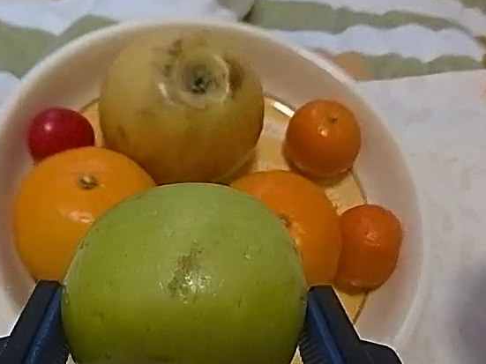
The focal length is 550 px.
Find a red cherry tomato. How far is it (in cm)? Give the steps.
Position in the image: (61, 133)
Opposite edges: (26, 140), (88, 121)
Size in pixels = sqrt((88 - 26)^2 + (140 - 121)^2) = 65 px
True size: about 2.8 cm
Depth = focal length * true size / size in pixels = 550 * 2.8 / 65 = 23.7 cm
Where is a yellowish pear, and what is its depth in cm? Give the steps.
Position in the image: (183, 107)
Opposite edges: (98, 110), (265, 105)
Size in pixels = sqrt((265 - 98)^2 + (110 - 105)^2) = 167 px
True size: about 6.9 cm
Depth = focal length * true size / size in pixels = 550 * 6.9 / 167 = 22.7 cm
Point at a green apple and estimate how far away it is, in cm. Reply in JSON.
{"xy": [184, 302], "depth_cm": 9.5}
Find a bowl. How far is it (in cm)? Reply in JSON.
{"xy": [405, 182], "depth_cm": 24.6}
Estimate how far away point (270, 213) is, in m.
0.115
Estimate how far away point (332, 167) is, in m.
0.253
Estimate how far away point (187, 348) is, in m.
0.094
